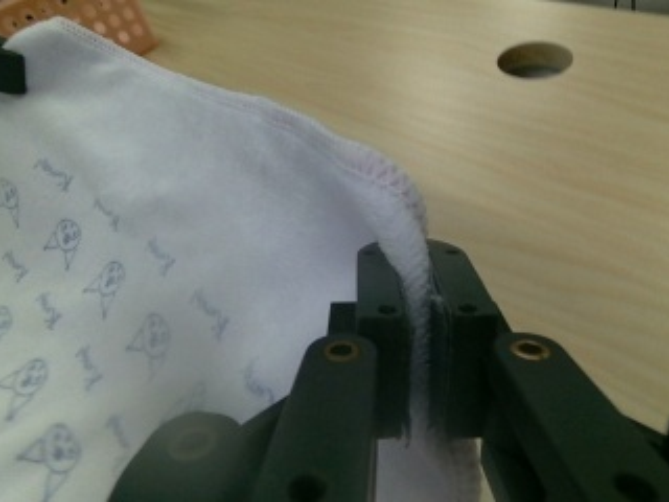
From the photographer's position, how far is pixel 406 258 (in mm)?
95

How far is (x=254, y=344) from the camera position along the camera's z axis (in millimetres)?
148

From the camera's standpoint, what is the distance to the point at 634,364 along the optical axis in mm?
160

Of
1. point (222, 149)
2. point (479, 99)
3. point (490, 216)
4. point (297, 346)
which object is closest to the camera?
point (297, 346)

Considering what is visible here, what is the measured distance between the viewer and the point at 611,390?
15.7 cm

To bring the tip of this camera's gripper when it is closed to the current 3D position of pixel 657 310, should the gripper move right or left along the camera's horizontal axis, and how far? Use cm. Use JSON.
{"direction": "right", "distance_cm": 11.1}

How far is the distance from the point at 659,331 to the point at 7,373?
0.864 feet

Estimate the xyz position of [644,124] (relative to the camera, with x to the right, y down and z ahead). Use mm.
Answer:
(171, -70, 236)

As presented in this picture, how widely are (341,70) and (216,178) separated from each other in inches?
8.52

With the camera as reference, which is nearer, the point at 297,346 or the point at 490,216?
the point at 297,346

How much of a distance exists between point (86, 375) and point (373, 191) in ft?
0.457

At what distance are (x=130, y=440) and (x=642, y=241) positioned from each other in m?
0.220

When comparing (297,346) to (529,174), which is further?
(529,174)

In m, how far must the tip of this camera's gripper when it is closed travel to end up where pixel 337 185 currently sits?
0.033

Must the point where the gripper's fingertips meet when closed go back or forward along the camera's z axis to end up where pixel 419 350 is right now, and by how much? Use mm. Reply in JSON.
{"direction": "back", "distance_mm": 27}

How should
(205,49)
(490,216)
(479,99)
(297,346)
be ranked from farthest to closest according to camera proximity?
(205,49) → (479,99) → (490,216) → (297,346)

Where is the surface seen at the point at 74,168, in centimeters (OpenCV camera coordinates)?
(-11.6, -3.7, 21.2)

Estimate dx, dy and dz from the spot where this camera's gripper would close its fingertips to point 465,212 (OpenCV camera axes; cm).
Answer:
(5.0, -2.6, 11.6)

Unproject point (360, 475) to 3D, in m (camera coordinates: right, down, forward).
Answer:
(0.003, 0.023, 0.047)

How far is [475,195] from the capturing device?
233 mm

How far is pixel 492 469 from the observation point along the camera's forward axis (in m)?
0.069

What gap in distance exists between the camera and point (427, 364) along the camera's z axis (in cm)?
8.4

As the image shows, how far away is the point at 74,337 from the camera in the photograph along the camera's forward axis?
7.51 inches

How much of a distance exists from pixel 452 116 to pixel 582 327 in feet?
0.522

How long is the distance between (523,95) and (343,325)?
253 mm

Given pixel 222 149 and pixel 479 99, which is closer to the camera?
pixel 222 149

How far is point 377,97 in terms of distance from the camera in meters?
0.314
